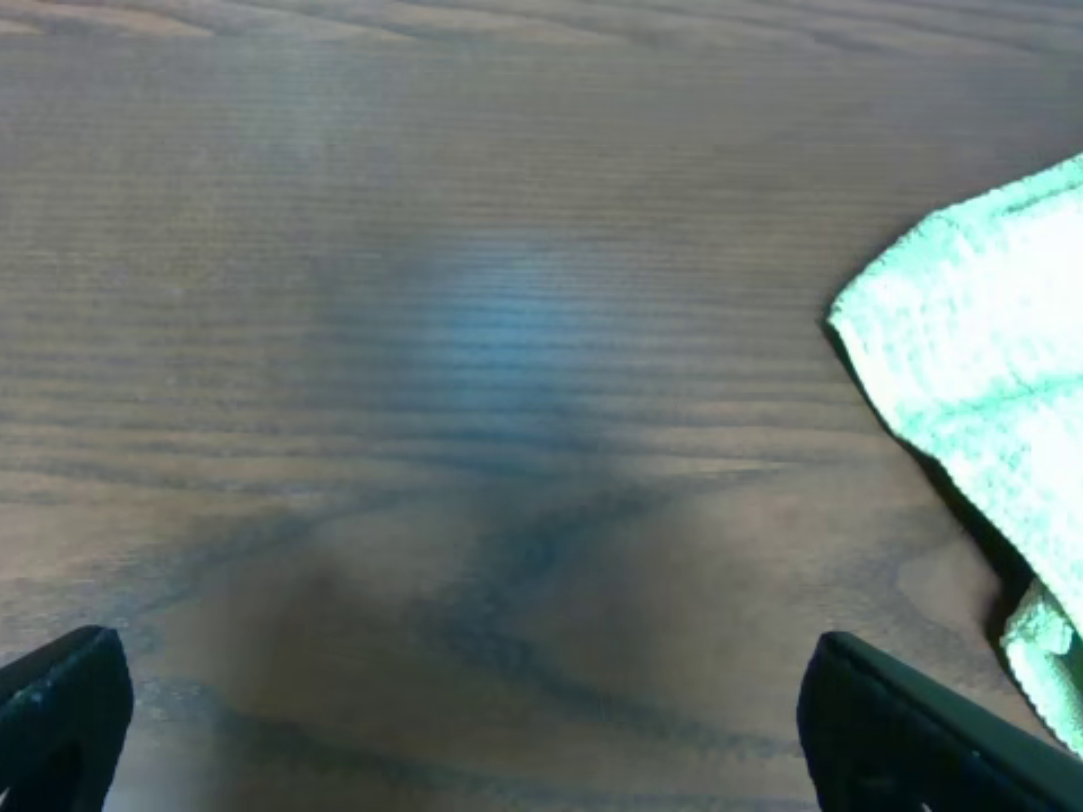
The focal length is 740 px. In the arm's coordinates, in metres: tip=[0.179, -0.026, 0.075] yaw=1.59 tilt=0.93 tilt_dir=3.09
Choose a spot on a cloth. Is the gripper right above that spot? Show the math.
Cloth: pixel (1002, 323)
Going straight down, the gripper lands at: (419, 718)
Offset right in the picture: about 0.184 m
Offset up in the picture: about 0.117 m
Picture right, in the arm's axes = (cos(yaw), sin(yaw)) = (cos(1.59), sin(1.59)) = (-0.019, 1.000)
Picture up, in the arm's axes = (-sin(yaw), cos(yaw)) = (-1.000, -0.019)
Move = offset right * picture right + offset up * picture up = 0.184 * (-0.019, 1.000) + 0.117 * (-1.000, -0.019) = (-0.120, 0.182) m
New position = tip + move = (0.179, -0.026) + (-0.120, 0.182) = (0.059, 0.156) m
Distance to move = sqrt((-0.120)^2 + 0.182^2) = 0.218 m
Lined up (within 0.02 m)? 0.218 >= 0.02, so no
